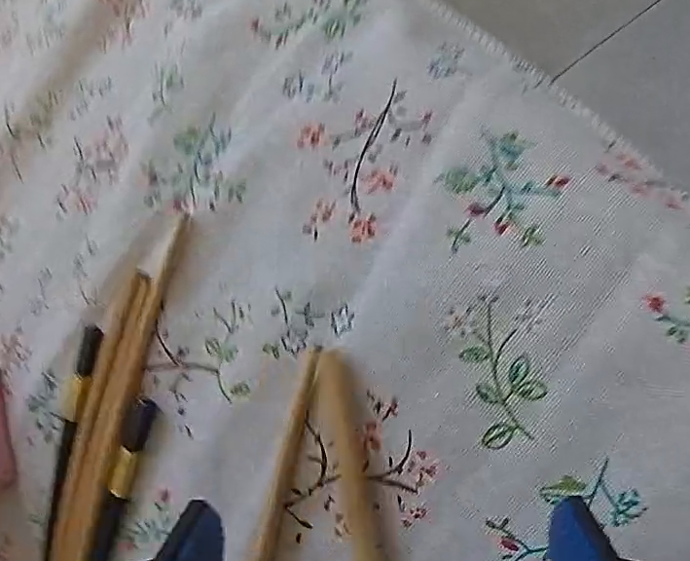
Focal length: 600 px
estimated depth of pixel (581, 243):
0.17 meters.
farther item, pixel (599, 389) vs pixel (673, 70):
Pixel (673, 70).
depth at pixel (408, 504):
0.17 meters.
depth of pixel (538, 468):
0.16 meters.
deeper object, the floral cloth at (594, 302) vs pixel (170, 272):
Pixel (170, 272).
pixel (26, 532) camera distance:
0.25 meters.
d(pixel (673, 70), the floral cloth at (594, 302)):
0.38 meters.
